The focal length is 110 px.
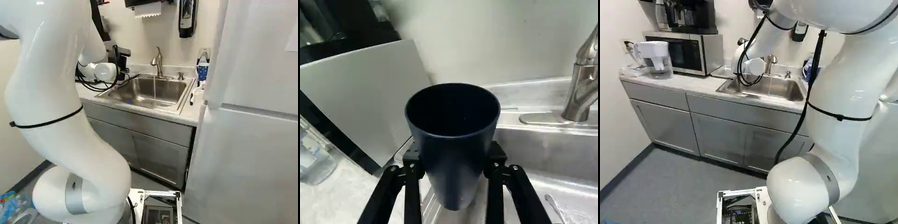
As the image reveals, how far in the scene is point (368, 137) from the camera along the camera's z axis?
0.30 metres

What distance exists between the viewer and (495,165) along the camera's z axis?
0.12m

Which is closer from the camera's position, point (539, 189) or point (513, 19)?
point (513, 19)

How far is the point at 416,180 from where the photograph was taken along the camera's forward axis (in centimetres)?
10.7

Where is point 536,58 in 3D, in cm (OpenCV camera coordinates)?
(26.1, -18.5, 34.4)

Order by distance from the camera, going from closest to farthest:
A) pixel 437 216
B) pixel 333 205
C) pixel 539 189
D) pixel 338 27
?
pixel 437 216
pixel 338 27
pixel 333 205
pixel 539 189

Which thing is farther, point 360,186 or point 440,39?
point 440,39

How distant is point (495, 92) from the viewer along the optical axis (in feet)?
1.43

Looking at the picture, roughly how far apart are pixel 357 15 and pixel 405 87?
22.0cm

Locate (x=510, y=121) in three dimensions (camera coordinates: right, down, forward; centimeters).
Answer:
(19.4, 1.4, 37.8)

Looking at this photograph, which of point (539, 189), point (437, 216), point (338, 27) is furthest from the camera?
point (539, 189)

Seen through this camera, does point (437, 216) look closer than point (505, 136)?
Yes

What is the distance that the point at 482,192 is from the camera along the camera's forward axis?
326 millimetres

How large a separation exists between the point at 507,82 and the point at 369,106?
1.481 feet

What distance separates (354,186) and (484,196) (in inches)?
15.61

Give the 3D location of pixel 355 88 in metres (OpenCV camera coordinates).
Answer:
(-0.237, -0.069, 0.266)

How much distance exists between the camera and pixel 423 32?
0.44m

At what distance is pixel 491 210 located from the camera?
0.08 metres

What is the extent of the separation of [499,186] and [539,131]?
30.1 centimetres

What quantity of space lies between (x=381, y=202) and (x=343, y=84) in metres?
0.29

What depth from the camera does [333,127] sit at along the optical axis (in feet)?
0.78

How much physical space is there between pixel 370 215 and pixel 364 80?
1.022 feet

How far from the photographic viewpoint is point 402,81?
0.37 metres
